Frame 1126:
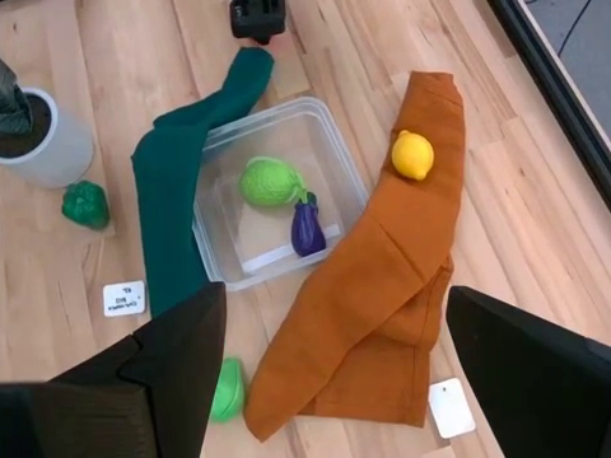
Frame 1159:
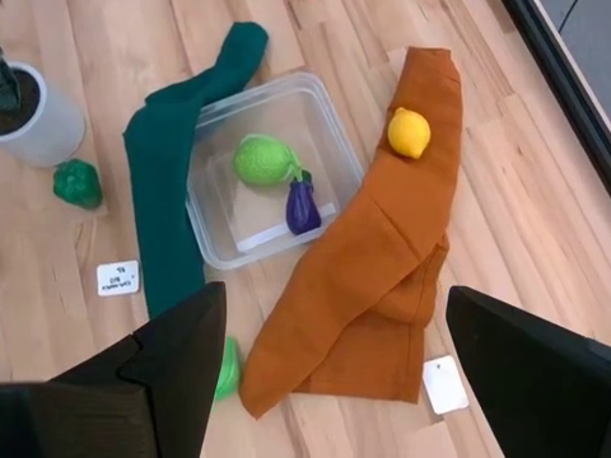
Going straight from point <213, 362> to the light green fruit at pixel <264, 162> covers 35.1 centimeters.
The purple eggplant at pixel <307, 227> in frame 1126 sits 43.1 centimeters from the camera.
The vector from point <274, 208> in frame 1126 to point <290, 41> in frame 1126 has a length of 23.3 centimeters.
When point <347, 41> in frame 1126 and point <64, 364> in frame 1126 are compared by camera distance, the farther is point <347, 41> in frame 1126.
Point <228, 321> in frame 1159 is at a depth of 43.5 centimeters.
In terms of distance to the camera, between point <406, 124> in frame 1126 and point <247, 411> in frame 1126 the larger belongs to point <406, 124> in frame 1126.
